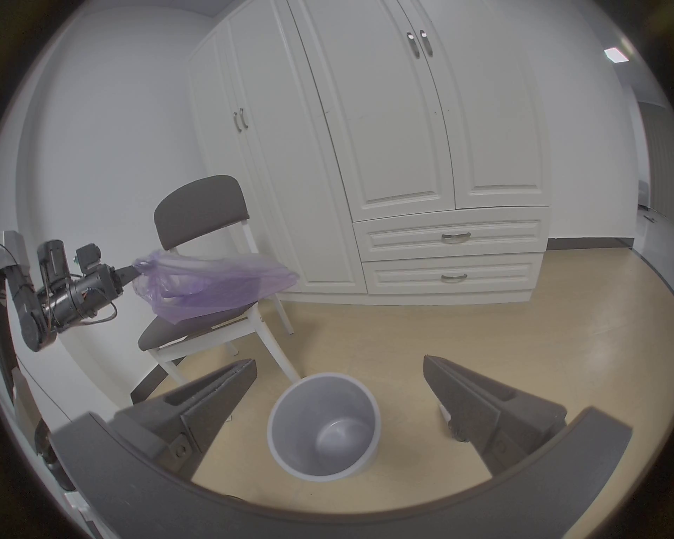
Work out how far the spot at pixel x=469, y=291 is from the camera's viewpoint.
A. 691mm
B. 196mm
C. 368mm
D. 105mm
A
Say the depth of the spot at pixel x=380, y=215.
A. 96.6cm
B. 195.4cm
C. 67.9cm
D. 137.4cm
C
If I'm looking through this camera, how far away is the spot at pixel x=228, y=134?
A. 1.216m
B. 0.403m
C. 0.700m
C
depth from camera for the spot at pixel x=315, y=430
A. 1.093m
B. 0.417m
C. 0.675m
B
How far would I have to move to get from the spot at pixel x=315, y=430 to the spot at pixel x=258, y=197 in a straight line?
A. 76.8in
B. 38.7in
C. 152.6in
B
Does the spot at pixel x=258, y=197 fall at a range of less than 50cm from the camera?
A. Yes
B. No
B
